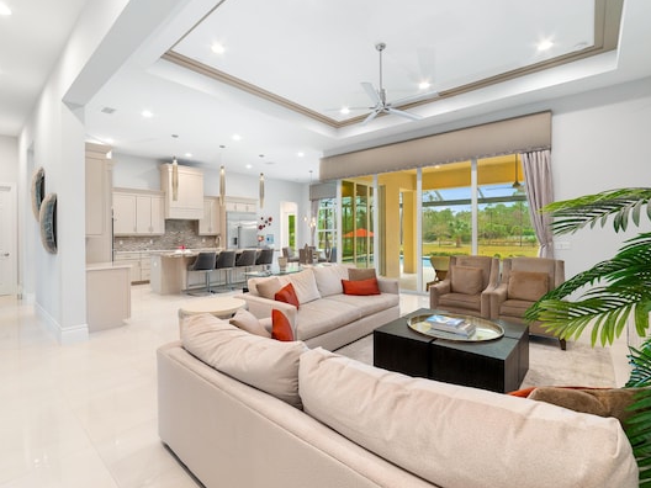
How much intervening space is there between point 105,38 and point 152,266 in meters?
5.25

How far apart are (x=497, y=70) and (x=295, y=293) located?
150 inches

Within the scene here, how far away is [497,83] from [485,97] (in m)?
0.23

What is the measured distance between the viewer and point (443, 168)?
20.1 feet

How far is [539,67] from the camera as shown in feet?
14.2

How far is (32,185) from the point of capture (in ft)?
15.7

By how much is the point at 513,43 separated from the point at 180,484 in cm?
485

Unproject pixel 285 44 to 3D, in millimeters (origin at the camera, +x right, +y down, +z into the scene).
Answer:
(-435, -2176, 3719)

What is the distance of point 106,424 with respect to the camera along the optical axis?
2264mm

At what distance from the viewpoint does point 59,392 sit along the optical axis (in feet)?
8.86

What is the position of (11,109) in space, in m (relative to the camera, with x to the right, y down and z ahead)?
(-4.84, -2.09, 5.31)

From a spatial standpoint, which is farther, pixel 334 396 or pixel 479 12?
pixel 479 12

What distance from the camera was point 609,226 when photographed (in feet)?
14.2

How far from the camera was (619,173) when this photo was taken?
4.31 m

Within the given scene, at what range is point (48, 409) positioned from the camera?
245cm

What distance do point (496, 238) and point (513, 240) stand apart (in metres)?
0.25

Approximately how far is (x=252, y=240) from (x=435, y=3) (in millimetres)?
7923

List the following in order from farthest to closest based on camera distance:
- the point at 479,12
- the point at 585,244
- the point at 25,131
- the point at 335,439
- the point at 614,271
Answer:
1. the point at 25,131
2. the point at 585,244
3. the point at 479,12
4. the point at 335,439
5. the point at 614,271

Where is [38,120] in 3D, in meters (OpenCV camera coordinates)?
(-4.02, -1.74, 4.82)

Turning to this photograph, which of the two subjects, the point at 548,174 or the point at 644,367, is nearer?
the point at 644,367

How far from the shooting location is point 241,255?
754cm

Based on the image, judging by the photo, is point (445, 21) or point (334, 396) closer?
point (334, 396)

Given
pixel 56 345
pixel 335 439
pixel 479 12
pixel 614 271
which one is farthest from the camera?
pixel 56 345
